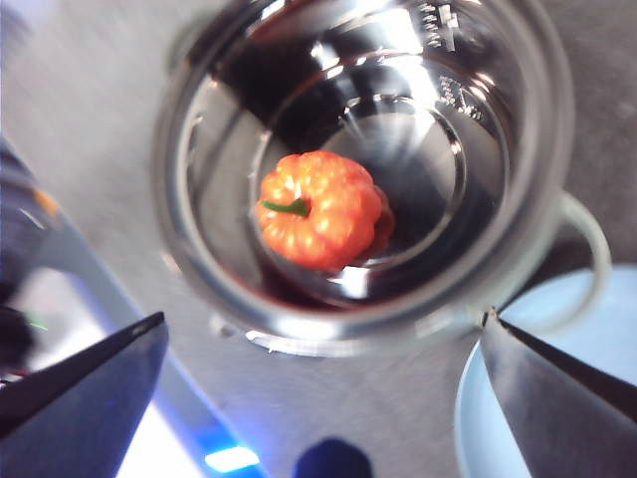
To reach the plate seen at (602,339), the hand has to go right.
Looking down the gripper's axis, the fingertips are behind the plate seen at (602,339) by 136 millimeters.
